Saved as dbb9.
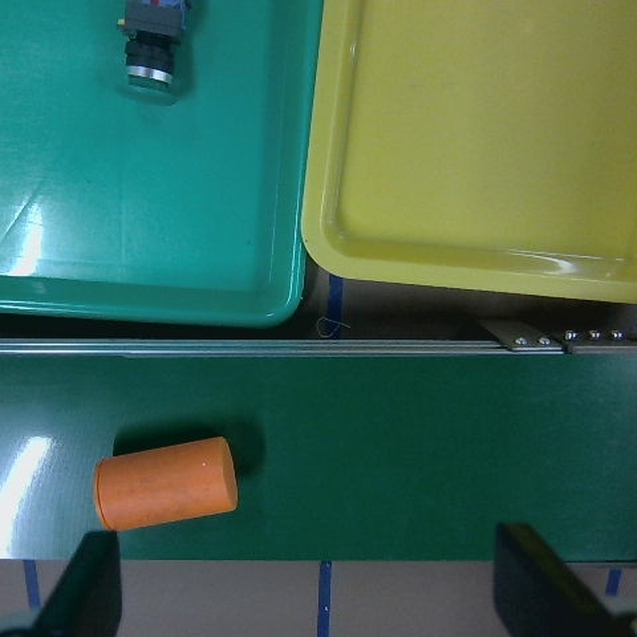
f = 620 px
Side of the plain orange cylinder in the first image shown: left.
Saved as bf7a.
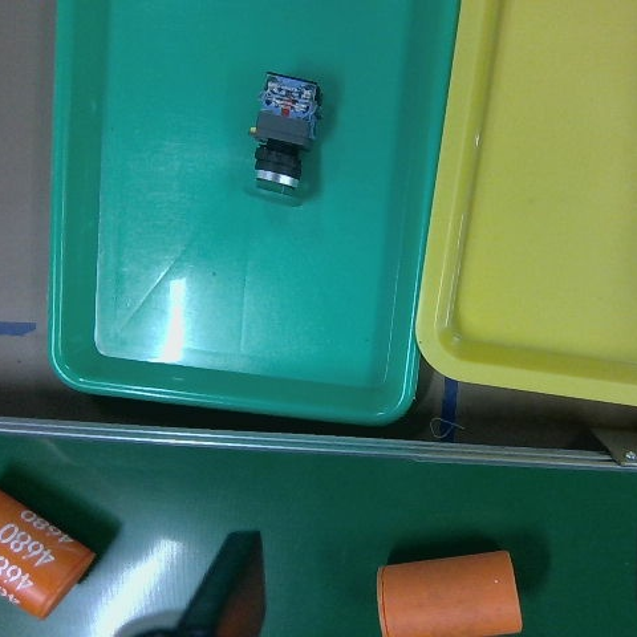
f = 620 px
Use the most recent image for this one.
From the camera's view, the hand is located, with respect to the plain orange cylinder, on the left.
